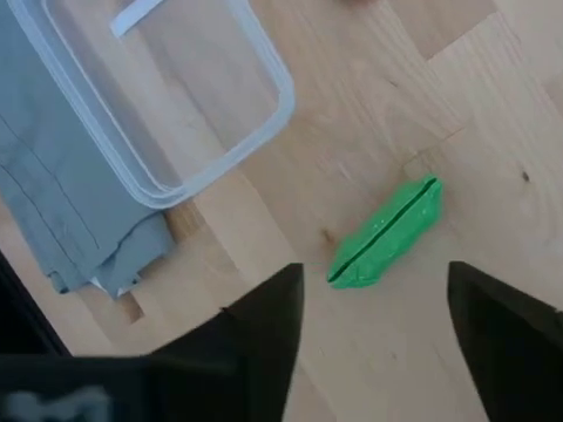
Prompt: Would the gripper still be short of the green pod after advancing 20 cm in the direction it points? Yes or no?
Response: no

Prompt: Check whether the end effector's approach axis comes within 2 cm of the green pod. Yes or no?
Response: no

